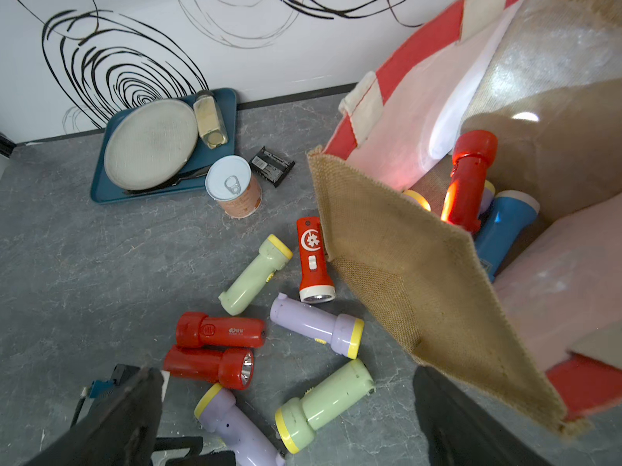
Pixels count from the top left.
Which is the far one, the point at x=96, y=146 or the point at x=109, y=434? The point at x=96, y=146
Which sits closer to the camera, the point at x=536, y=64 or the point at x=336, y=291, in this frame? The point at x=536, y=64
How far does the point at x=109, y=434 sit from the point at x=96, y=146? Approx. 68.7 cm
